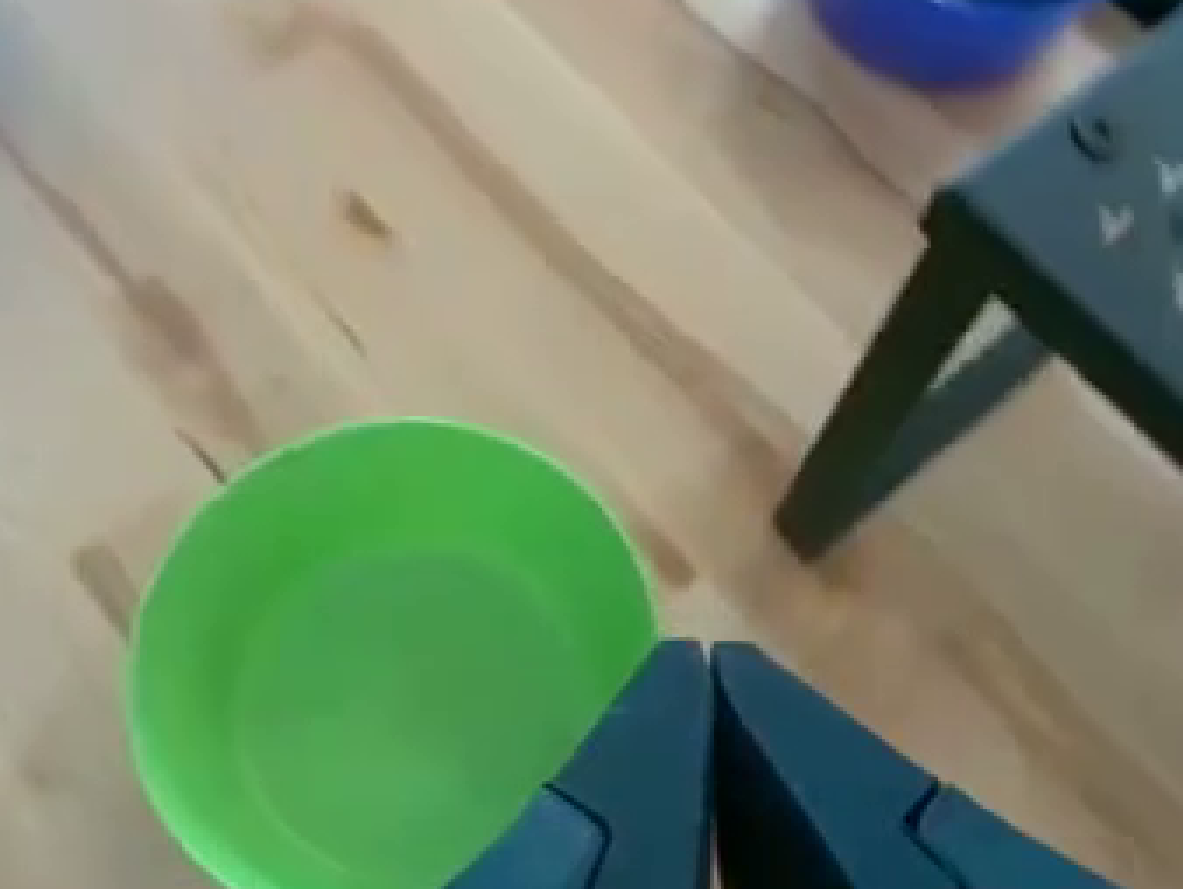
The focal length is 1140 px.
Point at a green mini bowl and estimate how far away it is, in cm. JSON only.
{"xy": [400, 631], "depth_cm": 30.3}
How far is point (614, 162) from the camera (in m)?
0.372
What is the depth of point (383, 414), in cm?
32.9
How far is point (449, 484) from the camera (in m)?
0.291
